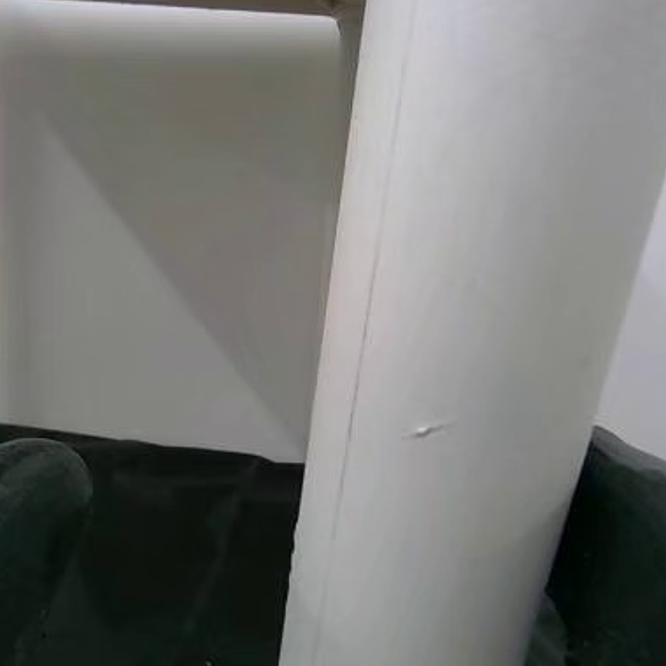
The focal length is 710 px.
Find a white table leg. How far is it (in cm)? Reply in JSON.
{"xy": [519, 106], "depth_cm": 6.4}
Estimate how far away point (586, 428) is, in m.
0.08
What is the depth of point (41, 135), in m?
0.61
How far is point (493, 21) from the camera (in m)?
0.06
